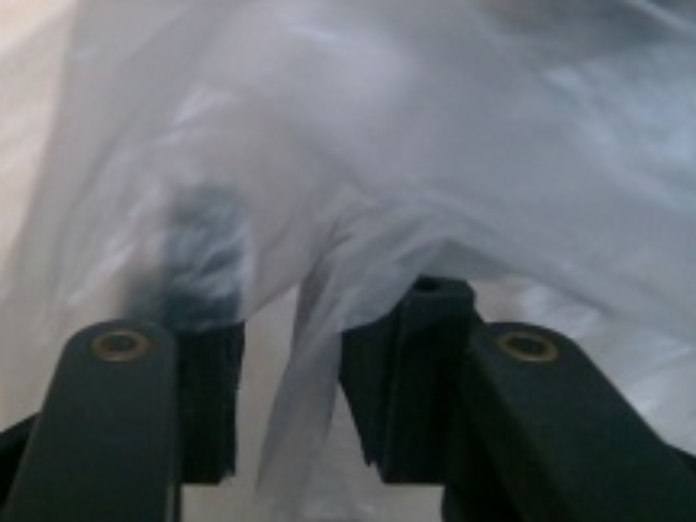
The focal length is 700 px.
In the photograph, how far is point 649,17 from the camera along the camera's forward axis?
157mm

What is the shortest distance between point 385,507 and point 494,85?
0.084m

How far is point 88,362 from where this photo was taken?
0.237 feet

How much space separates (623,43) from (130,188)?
0.106 meters

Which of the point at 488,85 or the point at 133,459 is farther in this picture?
the point at 488,85

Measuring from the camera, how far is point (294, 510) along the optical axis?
11.8 cm

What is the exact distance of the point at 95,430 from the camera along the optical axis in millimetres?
63

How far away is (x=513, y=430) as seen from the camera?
0.069 meters

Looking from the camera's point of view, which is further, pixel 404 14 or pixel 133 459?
pixel 404 14

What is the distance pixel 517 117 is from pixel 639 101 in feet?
0.087

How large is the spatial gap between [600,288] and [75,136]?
104 millimetres

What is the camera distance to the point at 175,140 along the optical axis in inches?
4.90

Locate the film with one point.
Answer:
[285, 388]

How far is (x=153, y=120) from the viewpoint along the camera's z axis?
0.411 ft

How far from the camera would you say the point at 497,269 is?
136 millimetres

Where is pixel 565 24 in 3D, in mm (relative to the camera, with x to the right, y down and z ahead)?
(44, -49, 153)

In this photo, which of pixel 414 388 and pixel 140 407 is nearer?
pixel 140 407

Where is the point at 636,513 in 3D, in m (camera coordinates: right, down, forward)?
(0.022, 0.020, 0.059)
